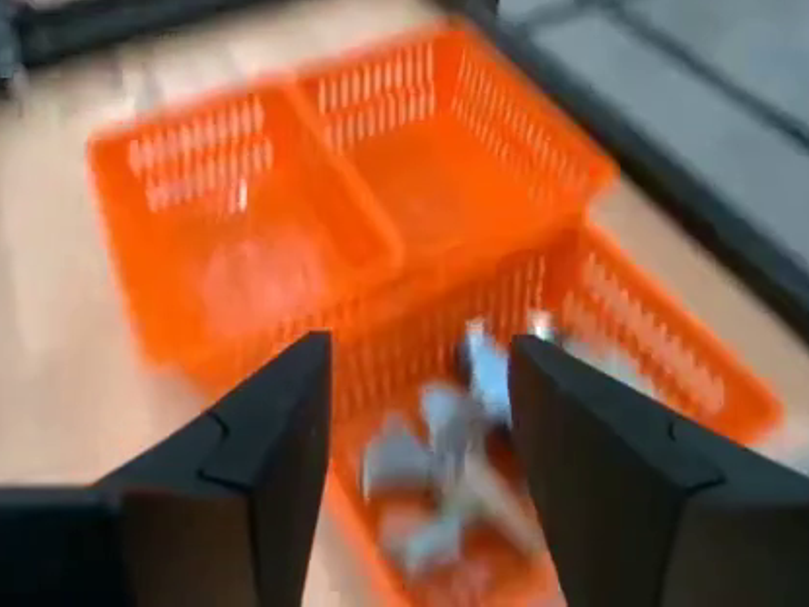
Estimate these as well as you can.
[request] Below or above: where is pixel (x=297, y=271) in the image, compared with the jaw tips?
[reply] above
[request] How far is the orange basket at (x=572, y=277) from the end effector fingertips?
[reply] 194 millimetres
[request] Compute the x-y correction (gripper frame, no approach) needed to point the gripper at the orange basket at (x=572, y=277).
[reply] right by 81 millimetres, down by 53 millimetres
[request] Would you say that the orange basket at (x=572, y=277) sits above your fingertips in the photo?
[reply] yes
